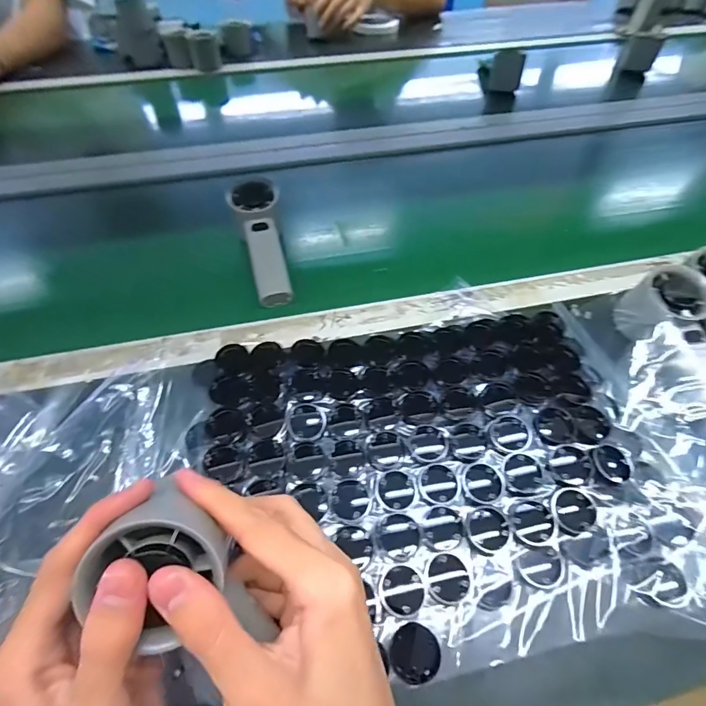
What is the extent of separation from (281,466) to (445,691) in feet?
0.574

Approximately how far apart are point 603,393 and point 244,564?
31.1 cm

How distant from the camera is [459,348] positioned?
37.4cm

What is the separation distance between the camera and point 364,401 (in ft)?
1.131

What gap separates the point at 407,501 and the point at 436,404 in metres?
0.084

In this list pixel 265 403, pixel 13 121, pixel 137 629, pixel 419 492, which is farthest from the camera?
pixel 13 121

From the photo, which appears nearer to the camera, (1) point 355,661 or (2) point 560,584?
(1) point 355,661

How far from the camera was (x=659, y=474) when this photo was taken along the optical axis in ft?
1.014

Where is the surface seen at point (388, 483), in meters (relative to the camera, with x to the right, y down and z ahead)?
(0.027, 0.100, 0.311)

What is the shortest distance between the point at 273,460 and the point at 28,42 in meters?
1.039

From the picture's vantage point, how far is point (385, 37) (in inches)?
39.00

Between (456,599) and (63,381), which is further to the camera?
(63,381)

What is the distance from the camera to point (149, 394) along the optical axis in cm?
33.6

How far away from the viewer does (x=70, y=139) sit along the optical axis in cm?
100.0

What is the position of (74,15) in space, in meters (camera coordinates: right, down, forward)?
(-0.642, -0.777, 0.937)

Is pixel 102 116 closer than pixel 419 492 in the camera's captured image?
No

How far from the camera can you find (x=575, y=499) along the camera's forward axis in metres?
0.300

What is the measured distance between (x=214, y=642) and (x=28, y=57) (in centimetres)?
113.2

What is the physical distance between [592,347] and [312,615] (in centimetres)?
34.0

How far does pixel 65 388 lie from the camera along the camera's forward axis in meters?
0.352

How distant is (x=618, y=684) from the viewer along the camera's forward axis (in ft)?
0.841

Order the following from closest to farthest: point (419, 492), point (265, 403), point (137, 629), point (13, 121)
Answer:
point (137, 629), point (419, 492), point (265, 403), point (13, 121)

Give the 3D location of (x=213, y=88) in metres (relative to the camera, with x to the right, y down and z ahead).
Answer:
(-0.302, -0.573, 0.882)
